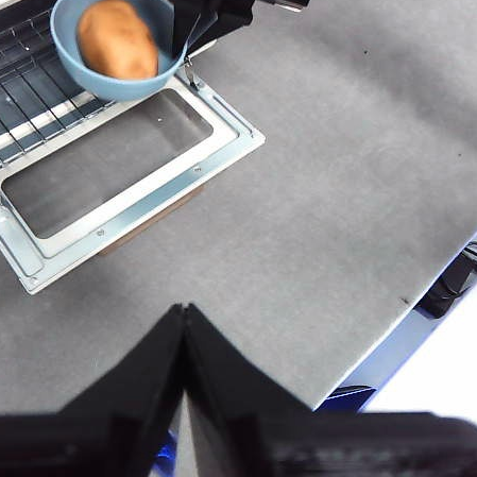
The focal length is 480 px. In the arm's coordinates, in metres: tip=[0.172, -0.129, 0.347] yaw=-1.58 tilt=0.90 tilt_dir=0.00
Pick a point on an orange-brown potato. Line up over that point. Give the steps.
Orange-brown potato: pixel (117, 46)
Going straight down, the gripper lands at: (187, 461)
Offset right in the image: about -0.063 m
Offset up in the image: about 0.334 m
Image right, in the arm's axes = (cos(yaw), sin(yaw)) = (cos(-1.58), sin(-1.58)) = (-0.009, -1.000)
Image up, in the arm's axes = (-sin(yaw), cos(yaw)) = (1.000, -0.009)
Move = offset right * image right + offset up * image up = -0.063 * (-0.009, -1.000) + 0.334 * (1.000, -0.009) = (0.335, 0.060) m
New position = tip + move = (0.172, -0.129) + (0.335, 0.060) = (0.507, -0.069) m
Length of the move = sqrt(0.335^2 + 0.060^2) = 0.340 m
Lined up before the move (within 0.02 m)? 0.340 >= 0.02, so no
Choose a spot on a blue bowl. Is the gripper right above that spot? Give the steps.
Blue bowl: pixel (155, 10)
Going straight down, the gripper lands at: (187, 461)
Offset right in the image: about -0.030 m
Offset up in the image: about 0.396 m
Image right, in the arm's axes = (cos(yaw), sin(yaw)) = (cos(-1.58), sin(-1.58)) = (-0.009, -1.000)
Image up, in the arm's axes = (-sin(yaw), cos(yaw)) = (1.000, -0.009)
Move = offset right * image right + offset up * image up = -0.030 * (-0.009, -1.000) + 0.396 * (1.000, -0.009) = (0.396, 0.026) m
New position = tip + move = (0.172, -0.129) + (0.396, 0.026) = (0.568, -0.103) m
Length of the move = sqrt(0.396^2 + 0.026^2) = 0.397 m
Lined up (within 0.02 m)? 0.397 >= 0.02, so no
